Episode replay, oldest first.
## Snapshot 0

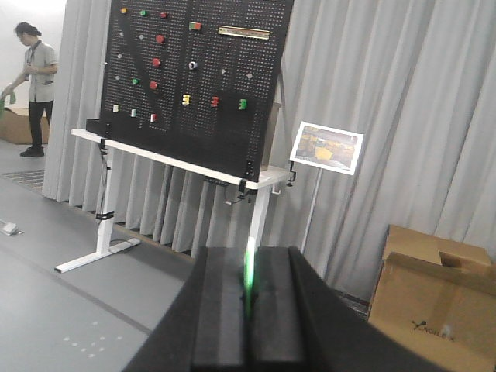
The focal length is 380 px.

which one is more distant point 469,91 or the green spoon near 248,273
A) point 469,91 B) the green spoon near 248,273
A
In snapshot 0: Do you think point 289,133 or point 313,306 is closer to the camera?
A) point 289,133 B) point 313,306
B
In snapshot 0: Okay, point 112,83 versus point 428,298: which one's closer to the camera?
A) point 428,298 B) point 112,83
A
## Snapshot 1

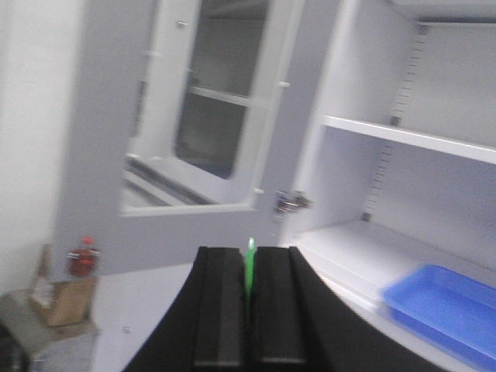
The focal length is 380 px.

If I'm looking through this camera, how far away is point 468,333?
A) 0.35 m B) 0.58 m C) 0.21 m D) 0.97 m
B
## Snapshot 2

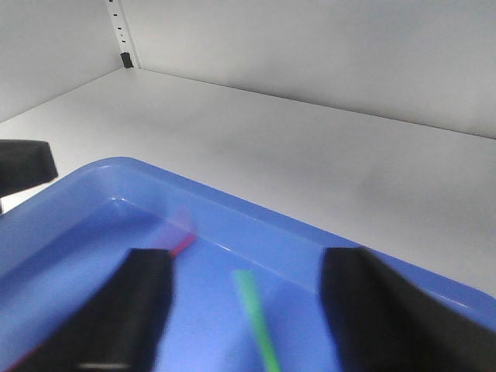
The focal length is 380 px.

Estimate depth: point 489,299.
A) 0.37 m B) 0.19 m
B
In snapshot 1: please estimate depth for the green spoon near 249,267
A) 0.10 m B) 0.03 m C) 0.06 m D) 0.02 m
A
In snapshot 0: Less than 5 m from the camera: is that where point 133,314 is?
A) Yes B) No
A
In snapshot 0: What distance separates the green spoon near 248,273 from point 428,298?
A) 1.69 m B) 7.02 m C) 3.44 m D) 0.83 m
A
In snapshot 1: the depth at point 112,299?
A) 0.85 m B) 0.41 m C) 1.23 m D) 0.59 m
C
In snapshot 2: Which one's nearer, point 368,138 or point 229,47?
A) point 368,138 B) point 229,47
A
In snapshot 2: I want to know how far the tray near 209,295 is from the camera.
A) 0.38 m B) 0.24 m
B
